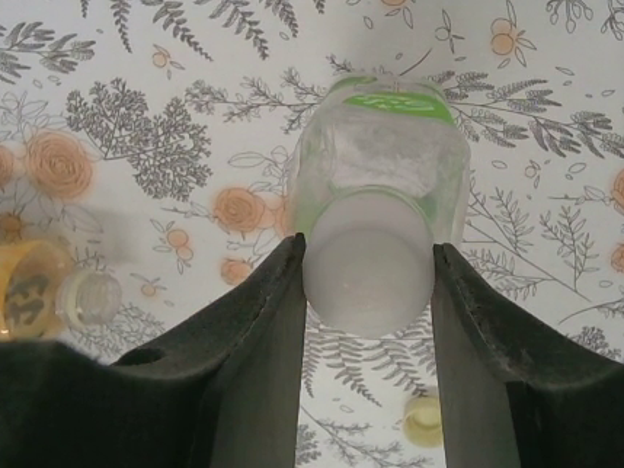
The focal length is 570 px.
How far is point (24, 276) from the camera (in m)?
0.300
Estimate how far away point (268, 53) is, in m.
0.289
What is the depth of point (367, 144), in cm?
16.0
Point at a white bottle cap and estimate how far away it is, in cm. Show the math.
Position in the image: (89, 300)
Edges: (89, 269), (89, 324)
Size in the image = 324 - 269 = 55 px
Physical size ≈ 3.0 cm
Depth = focal length · physical size / size in the image = 570 · 3.0 / 55 = 31.1 cm
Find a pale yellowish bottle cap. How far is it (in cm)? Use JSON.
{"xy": [422, 426], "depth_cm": 35.9}
